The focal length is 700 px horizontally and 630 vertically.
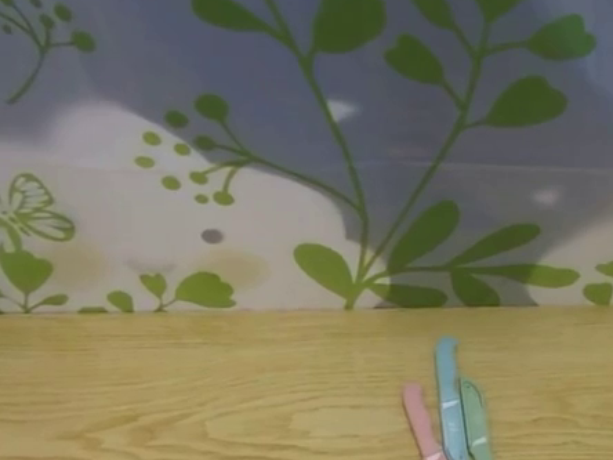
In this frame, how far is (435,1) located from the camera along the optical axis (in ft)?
1.563

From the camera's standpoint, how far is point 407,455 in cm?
55.7

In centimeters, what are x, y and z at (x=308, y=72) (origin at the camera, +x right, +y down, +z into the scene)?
(0.4, -12.6, 53.3)

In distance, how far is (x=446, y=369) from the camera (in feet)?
2.067

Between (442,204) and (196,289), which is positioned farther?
(196,289)

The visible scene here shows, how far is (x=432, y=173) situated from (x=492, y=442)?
0.260 meters

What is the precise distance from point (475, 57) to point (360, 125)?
112 mm

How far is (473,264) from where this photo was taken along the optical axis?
0.660 meters

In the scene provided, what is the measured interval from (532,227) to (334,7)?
0.904 feet

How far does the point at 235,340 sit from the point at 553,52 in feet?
1.388

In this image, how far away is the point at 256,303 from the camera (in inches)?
28.82

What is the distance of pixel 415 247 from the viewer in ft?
2.135

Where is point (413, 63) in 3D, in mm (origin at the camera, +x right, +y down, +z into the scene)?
(78, -134, 517)

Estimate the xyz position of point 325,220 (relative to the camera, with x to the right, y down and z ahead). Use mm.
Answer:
(18, -9, 631)

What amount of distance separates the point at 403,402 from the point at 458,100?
0.292 meters

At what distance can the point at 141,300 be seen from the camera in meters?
0.744

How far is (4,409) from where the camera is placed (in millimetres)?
664

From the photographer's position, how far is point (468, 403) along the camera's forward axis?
0.593 m

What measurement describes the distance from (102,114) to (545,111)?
33.6 centimetres
